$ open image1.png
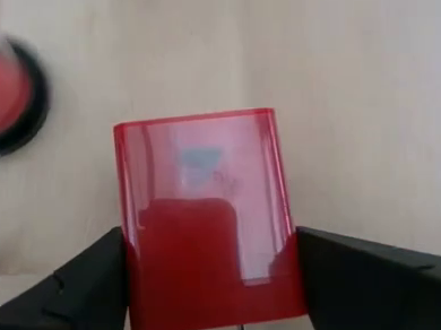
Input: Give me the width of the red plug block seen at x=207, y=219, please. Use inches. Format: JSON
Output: {"estimate_in": 1.7}
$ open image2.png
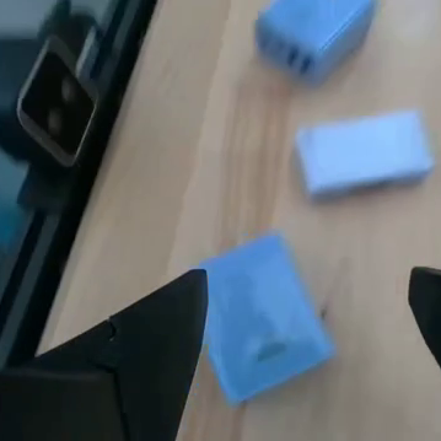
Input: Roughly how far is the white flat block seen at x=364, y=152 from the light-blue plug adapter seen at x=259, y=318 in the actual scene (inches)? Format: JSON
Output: {"estimate_in": 3.8}
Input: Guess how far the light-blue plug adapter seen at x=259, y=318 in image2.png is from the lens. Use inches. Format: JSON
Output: {"estimate_in": 6.1}
